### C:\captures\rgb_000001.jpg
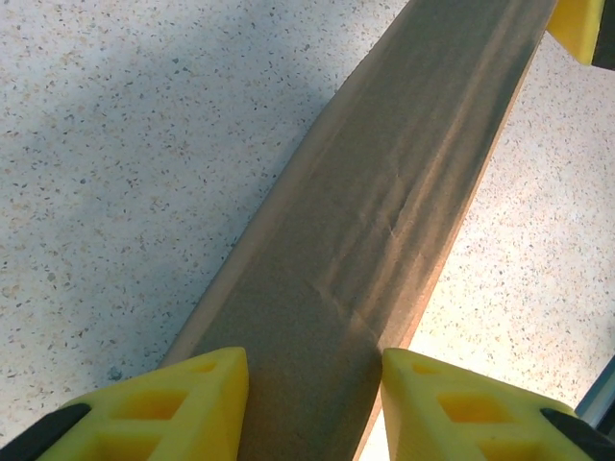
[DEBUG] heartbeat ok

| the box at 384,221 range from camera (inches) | 5 |
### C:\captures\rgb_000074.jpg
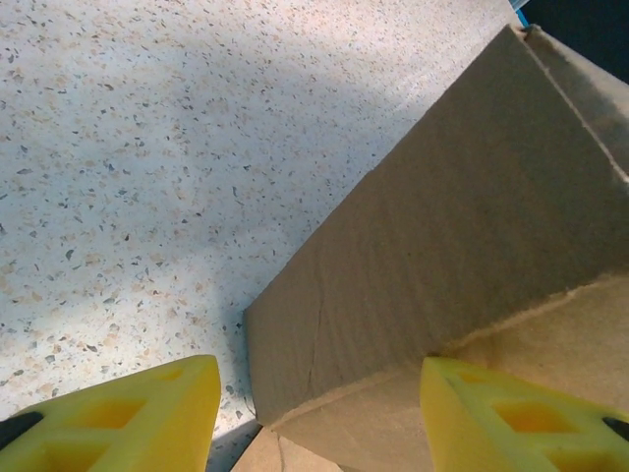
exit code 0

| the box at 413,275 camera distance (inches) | 4 |
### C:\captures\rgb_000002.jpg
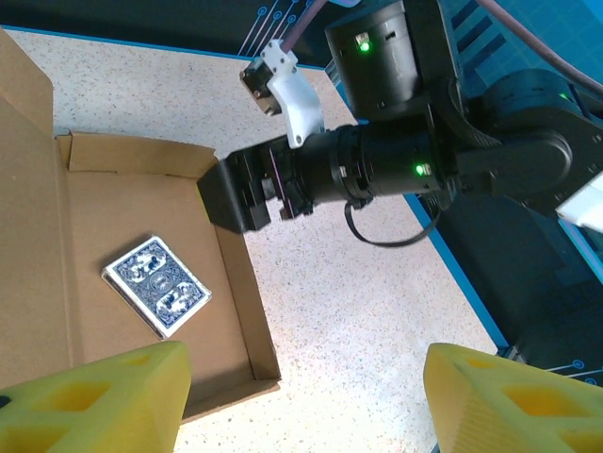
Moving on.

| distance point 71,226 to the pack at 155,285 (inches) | 4 |
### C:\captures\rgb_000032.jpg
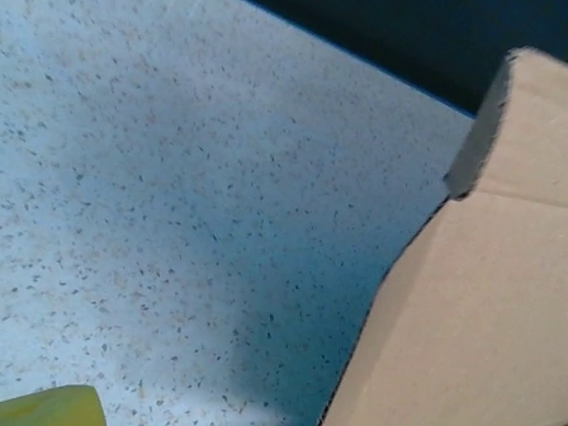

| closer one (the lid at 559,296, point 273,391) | lid at 559,296 |
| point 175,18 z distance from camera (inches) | 15 |
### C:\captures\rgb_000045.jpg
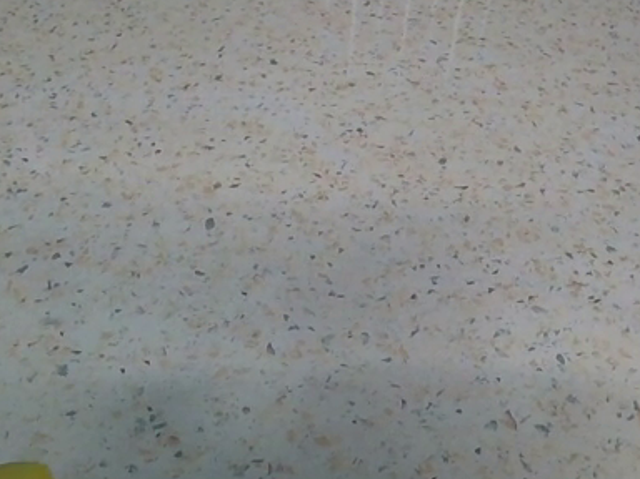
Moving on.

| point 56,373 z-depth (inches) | 8 |
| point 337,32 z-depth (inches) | 13 |
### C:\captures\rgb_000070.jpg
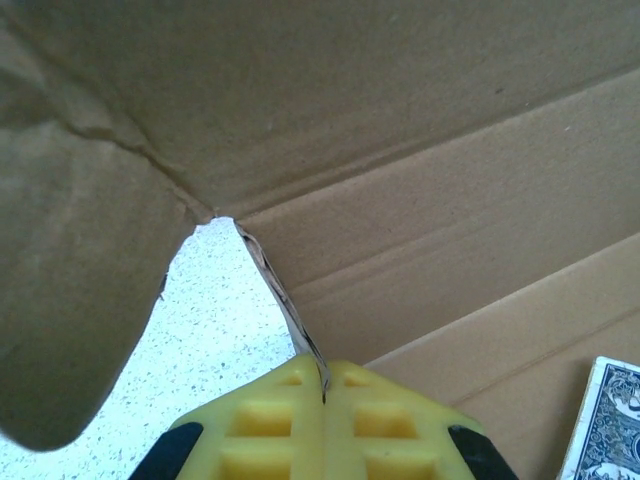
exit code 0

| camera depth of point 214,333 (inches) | 13 |
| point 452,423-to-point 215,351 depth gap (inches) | 10 |
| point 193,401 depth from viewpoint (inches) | 11 |
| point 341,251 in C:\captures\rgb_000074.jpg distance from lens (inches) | 5 |
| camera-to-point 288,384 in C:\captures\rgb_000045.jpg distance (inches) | 7 |
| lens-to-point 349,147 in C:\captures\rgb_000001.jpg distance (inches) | 5 |
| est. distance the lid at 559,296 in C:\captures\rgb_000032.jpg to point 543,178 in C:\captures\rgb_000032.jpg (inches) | 4 |
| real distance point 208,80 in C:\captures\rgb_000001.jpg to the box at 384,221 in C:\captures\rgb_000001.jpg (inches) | 9 |
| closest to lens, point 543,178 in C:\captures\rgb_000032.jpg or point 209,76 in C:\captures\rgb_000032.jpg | point 543,178 in C:\captures\rgb_000032.jpg |
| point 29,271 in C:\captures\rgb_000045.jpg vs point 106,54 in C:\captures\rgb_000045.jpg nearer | point 29,271 in C:\captures\rgb_000045.jpg |
